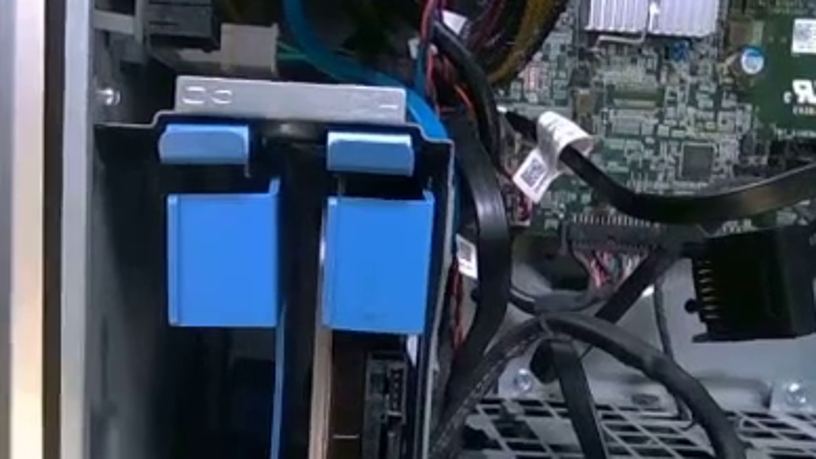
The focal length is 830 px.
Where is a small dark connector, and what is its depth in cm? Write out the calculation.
Position in the image: (753, 276)
Opposite edges: (748, 233), (761, 337)
Size in pixels = √((761 − 748)² + (337 − 233)²) = 105 px
True size ≈ 1.3 cm
Distance = focal length × true size / size in pixels = 830 × 1.3 / 105 = 10.3 cm
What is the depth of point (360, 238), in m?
0.16
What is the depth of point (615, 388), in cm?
31.8
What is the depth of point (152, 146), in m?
0.17
